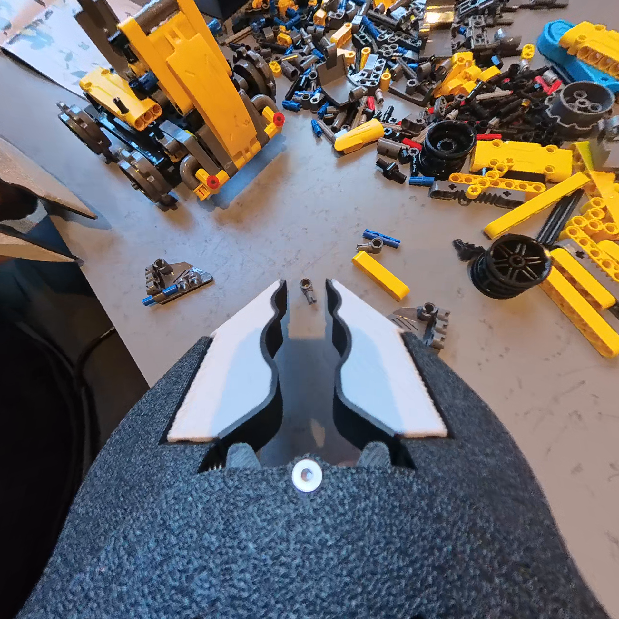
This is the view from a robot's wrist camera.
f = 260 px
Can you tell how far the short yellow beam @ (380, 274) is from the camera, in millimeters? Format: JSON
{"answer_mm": 156}
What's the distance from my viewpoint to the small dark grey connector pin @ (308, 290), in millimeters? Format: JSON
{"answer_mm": 162}
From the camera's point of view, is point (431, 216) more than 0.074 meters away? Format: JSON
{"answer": true}
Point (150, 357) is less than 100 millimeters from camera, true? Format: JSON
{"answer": false}
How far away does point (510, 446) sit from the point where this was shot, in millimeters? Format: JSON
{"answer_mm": 61}
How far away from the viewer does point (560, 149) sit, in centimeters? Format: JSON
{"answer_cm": 16.8}
